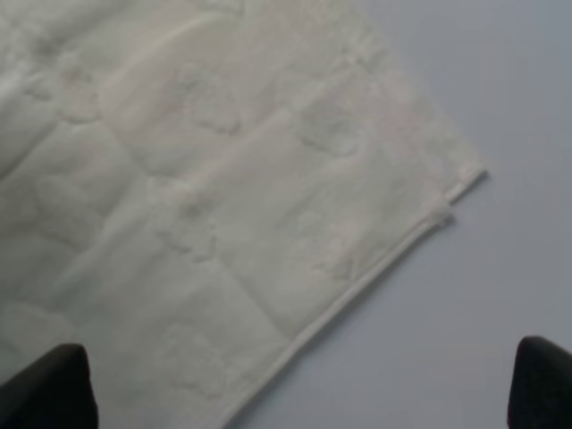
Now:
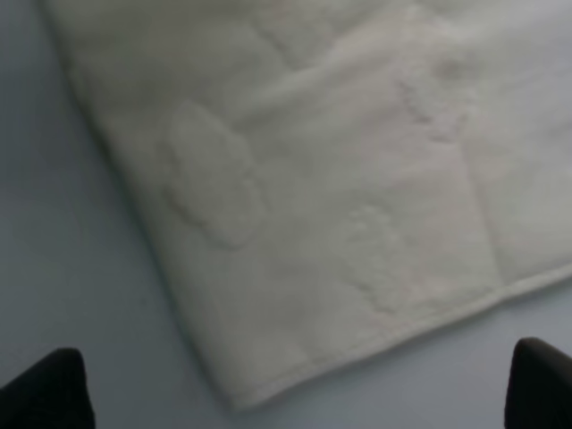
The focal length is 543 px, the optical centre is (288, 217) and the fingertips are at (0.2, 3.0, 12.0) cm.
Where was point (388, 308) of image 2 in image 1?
[215, 394]
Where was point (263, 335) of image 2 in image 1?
out of view
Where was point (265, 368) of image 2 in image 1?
out of view
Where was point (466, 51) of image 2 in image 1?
[197, 194]
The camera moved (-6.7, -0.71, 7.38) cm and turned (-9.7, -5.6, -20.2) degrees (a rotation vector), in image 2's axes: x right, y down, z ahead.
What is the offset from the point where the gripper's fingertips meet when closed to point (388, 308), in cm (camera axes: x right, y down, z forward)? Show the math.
Match in image 1: (215, 394)
Lens distortion: small
Corrected for the turn = (215, 394) rotated by (9.7, 5.6, 20.2) degrees = (231, 272)
Parallax in x = 231 − 388 = -157 px
Pixels from centre = 231 − 288 = -57 px
Depth = (focal length × move right − pixels from centre × move ahead) / parallax = (543 × (-6.7) − (-57) × 7.38) / (-157) = (-3638.1 − (-420.66)) / (-157) = -3217.44 / (-157) = 20.5 cm
Right of the camera = (x − centre x) × depth / focal length = (388 − 288) × 20.5 / 543 = 3.8 cm
Down from the camera = (y − centre y) × depth / focal length = (308 − 217) × 20.5 / 543 = 3.4 cm
From the fingertips = (right, down, depth) − fingertips = (3.8, 3.4, 20.5) − (0.2, 3.0, 12.0) = (3.6, 0.4, 8.5) cm
Between the fingers? no
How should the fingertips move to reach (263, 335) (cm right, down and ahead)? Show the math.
Match in image 1: out of view, so can't triangulate
Estimated depth ≈ 19.8 cm
Right of the camera = (x − centre x) × depth / focal length = (263 − 288) × 19.8 / 543 = -0.9 cm
Down from the camera = (y − centre y) × depth / focal length = (335 − 217) × 19.8 / 543 = 4.3 cm
From the fingertips = (right, down, depth) − fingertips = (-0.9, 4.3, 19.8) − (0.2, 3.0, 12.0) = (-1.1, 1.3, 7.8) cm
Between the fingers? no
